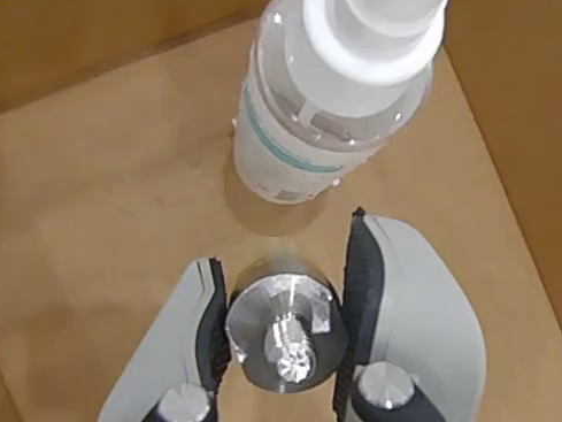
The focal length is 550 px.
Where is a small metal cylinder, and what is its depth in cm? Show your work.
Pixel: (285, 332)
Edge pixels: (227, 337), (339, 309)
Size in the image = √((339 − 227)² + (337 − 309)²) = 115 px
Physical size ≈ 2.3 cm
Distance from the camera = focal length × physical size ÷ size in the image = 550 × 2.3 ÷ 115 = 11.0 cm
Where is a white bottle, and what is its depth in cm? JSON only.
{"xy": [347, 45], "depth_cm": 9.4}
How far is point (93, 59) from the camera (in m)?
0.19
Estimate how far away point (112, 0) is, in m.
0.17
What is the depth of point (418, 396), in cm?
8.7
